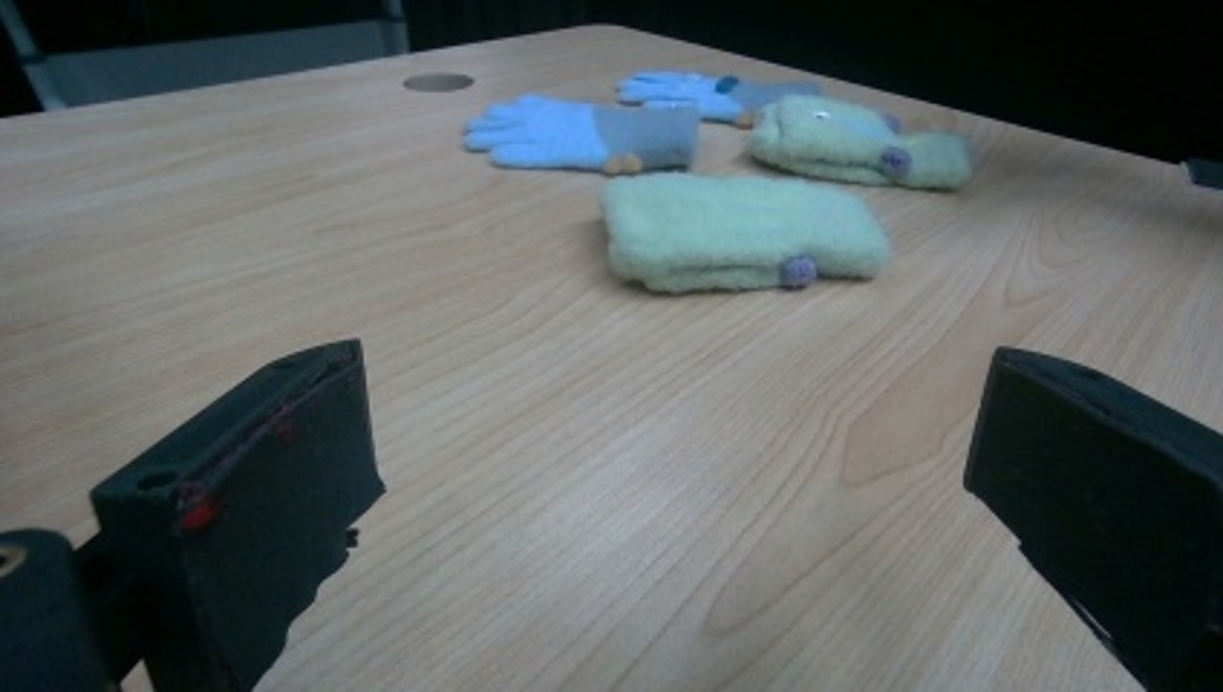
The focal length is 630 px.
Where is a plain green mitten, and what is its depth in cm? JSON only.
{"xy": [742, 229], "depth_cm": 23.9}
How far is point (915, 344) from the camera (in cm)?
21.9
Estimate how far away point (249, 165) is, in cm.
32.0
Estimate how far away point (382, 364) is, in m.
0.197
